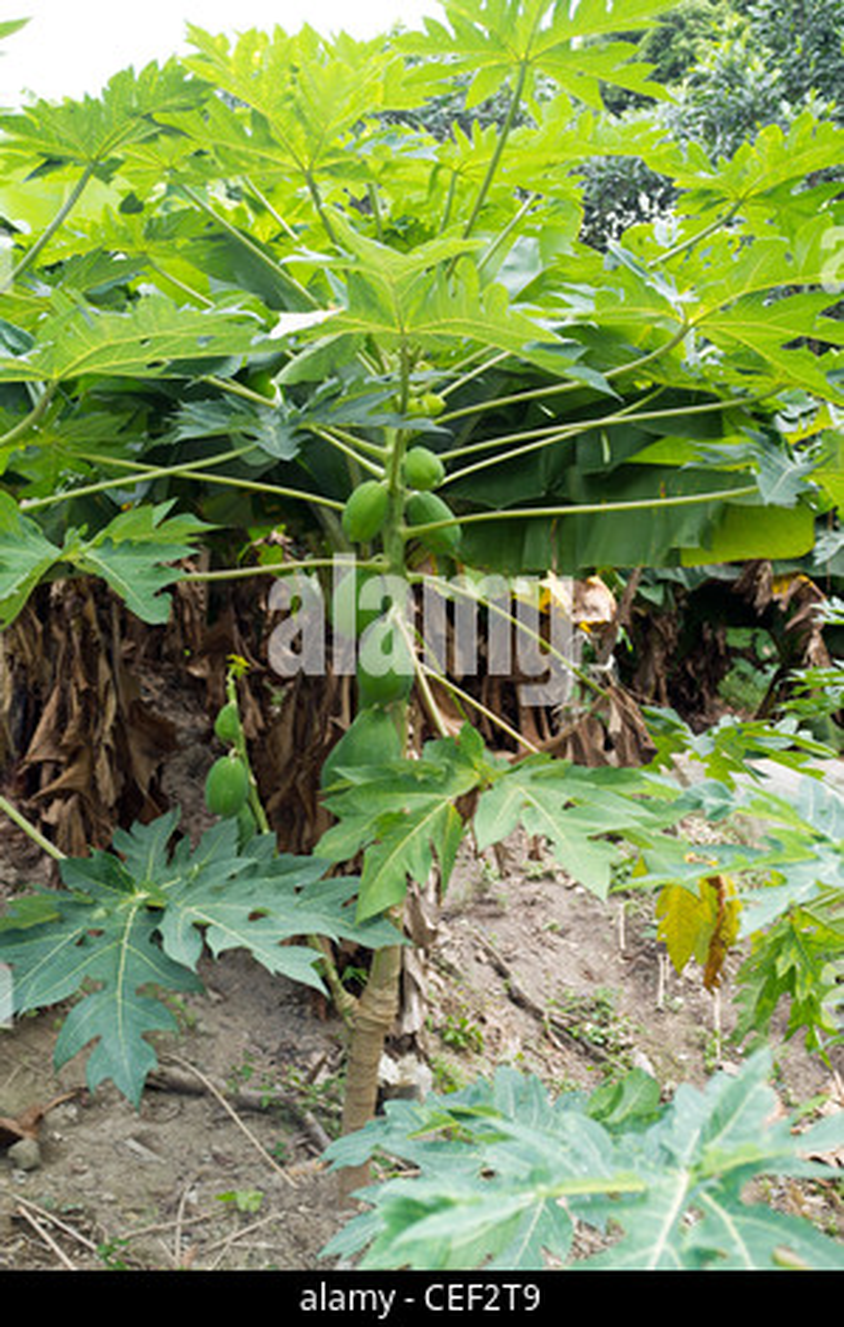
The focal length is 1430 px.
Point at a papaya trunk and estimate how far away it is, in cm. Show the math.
Pixel: (368, 1051)
Endpoints: (345, 1204), (399, 910)
Apparent size = √((399 - 345)² + (1204 - 910)²) = 299 px
Physical size ≈ 47.9 cm
Depth = focal length × physical size / apparent size = 1430 × 47.9 / 299 = 229.1 cm
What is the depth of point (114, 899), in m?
2.120
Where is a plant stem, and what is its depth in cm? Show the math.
Pixel: (582, 509)
Endpoints: (405, 529), (757, 492)
Apparent size = √((757 - 405)² + (529 - 492)²) = 354 px
Physical size ≈ 54.6 cm
Depth = focal length × physical size / apparent size = 1430 × 54.6 / 354 = 220.6 cm
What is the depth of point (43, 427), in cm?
223.8
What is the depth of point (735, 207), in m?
2.187
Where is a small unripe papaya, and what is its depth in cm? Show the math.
Pixel: (385, 664)
Endpoints: (382, 704), (385, 616)
Apparent size = √((385 - 382)² + (704 - 616)²) = 88 px
Physical size ≈ 13.0 cm
Depth = focal length × physical size / apparent size = 1430 × 13.0 / 88 = 211.2 cm
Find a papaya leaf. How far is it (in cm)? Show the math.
Pixel: (571, 814)
Endpoints: (478, 803), (661, 825)
Apparent size = √((661 - 478)² + (825 - 803)²) = 184 px
Physical size ≈ 24.9 cm
Depth = focal length × physical size / apparent size = 1430 × 24.9 / 184 = 193.5 cm
